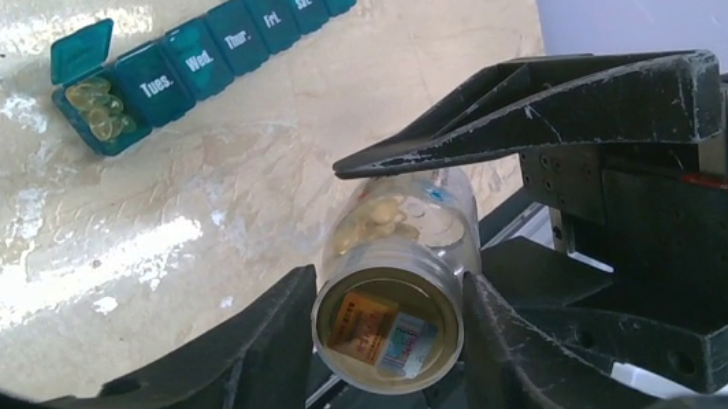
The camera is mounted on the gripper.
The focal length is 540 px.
Question: Does the extended centerline of the gripper come within 2 centimeters of the pill bottle at pixel (401,248)? True or false?
Answer: true

Question: How far do the arm's fingertips sit from the narrow teal-blue plastic pill organiser at pixel (127,97)?
Answer: 19.6 centimeters

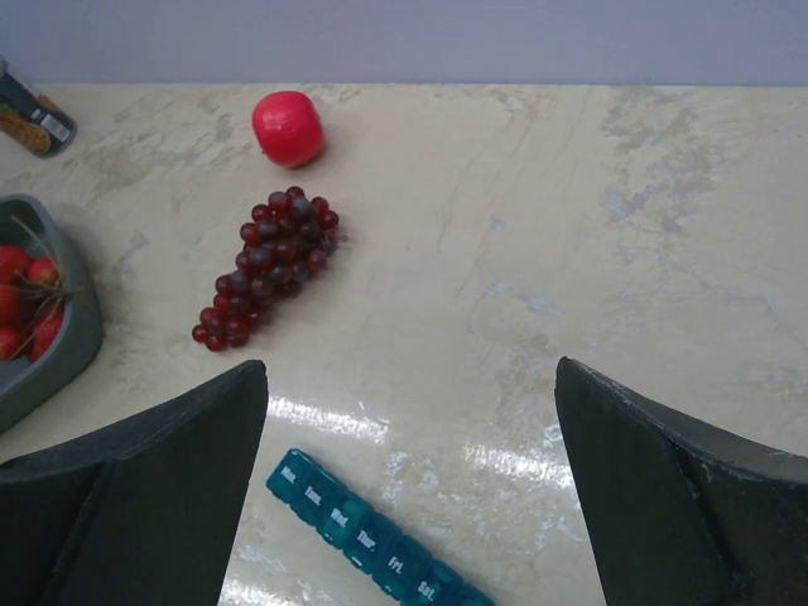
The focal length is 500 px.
Question: How far do the arm's fingertips sit from the narrow teal-blue plastic pill organiser at pixel (371,542)?
Answer: 27.6 centimeters

